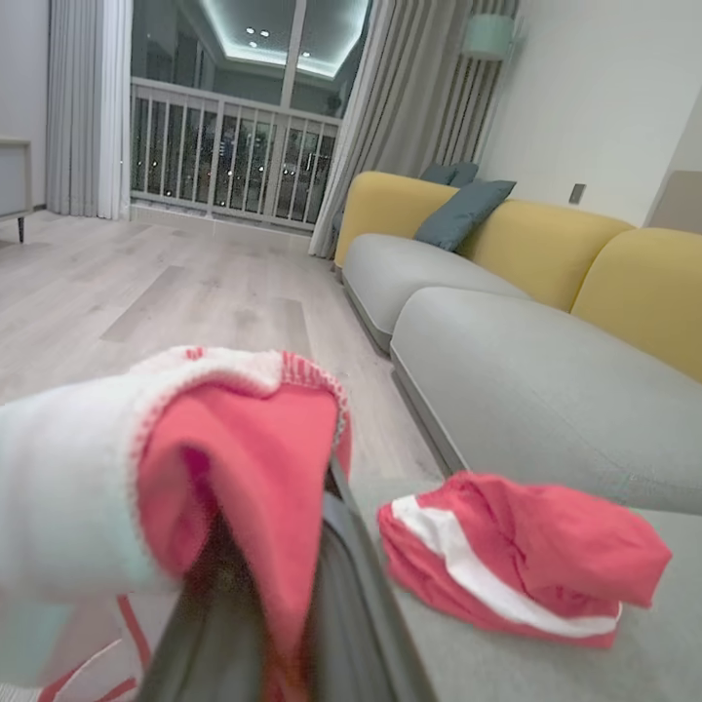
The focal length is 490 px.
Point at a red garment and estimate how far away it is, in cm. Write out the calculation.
Position in the image: (526, 557)
Endpoints: (508, 630), (533, 486)
Size in the image = √((533 − 508)² + (630 − 486)²) = 146 px
Physical size ≈ 9.9 cm
Depth = focal length × physical size ÷ size in the image = 490 × 9.9 ÷ 146 = 33.2 cm
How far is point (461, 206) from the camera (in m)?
2.691
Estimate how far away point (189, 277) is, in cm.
266.5
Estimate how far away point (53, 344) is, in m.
1.561
